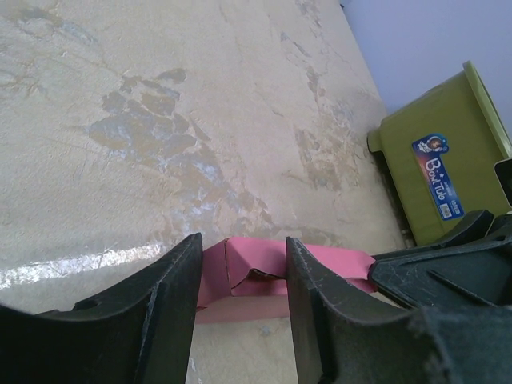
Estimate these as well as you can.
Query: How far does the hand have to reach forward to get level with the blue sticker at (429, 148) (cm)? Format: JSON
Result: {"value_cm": 26.0}
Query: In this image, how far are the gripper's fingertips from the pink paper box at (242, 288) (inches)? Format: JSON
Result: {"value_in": 0.8}
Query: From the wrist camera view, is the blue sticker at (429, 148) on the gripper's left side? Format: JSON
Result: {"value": false}
